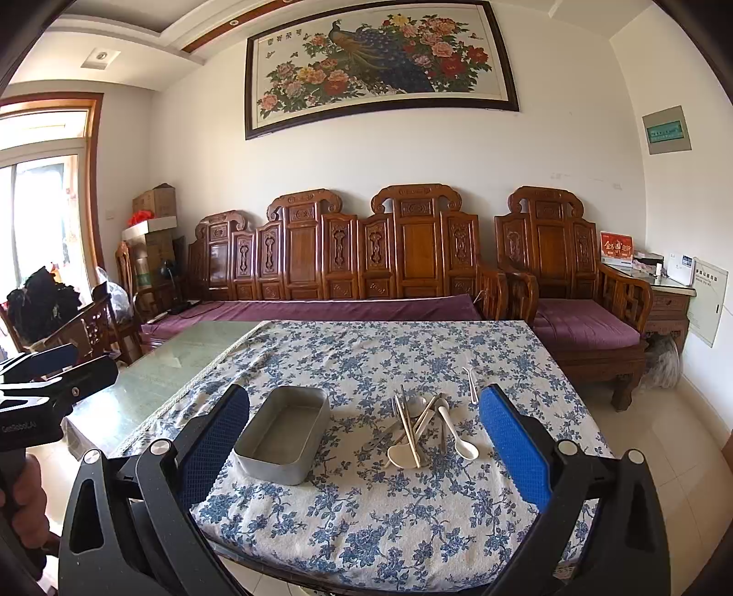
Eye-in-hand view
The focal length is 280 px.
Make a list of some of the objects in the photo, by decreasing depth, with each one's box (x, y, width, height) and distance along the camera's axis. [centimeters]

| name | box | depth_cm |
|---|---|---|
| cardboard box | [132, 185, 44, 33] | 175.0 |
| cardboard box | [121, 216, 56, 25] | 164.8 |
| cardboard box | [126, 229, 49, 60] | 164.2 |
| wooden sofa | [187, 184, 321, 135] | 155.1 |
| wooden armchair | [495, 187, 157, 223] | 103.6 |
| gray rectangular container | [234, 386, 96, 100] | 46.7 |
| white spoon | [387, 410, 48, 59] | 41.6 |
| white spoon | [438, 405, 41, 56] | 41.5 |
| blue floral tablecloth | [120, 321, 491, 270] | 28.9 |

